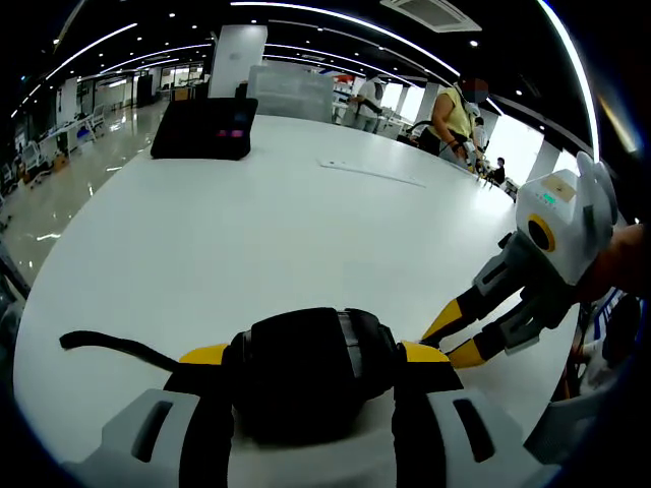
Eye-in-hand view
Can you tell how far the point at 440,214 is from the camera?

429 mm

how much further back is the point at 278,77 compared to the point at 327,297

618 mm

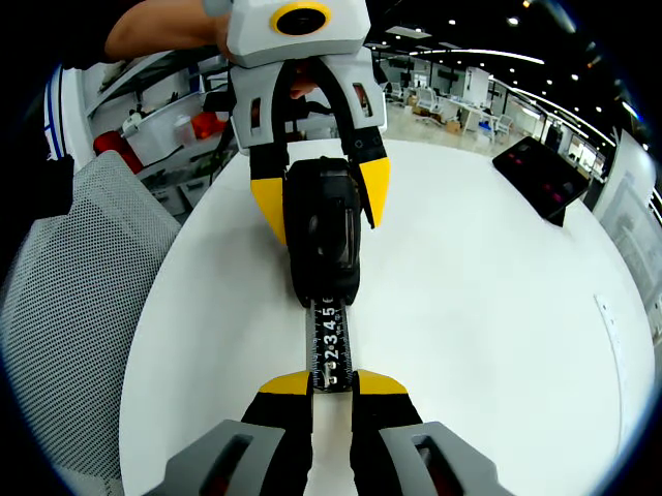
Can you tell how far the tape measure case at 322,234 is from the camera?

119 mm

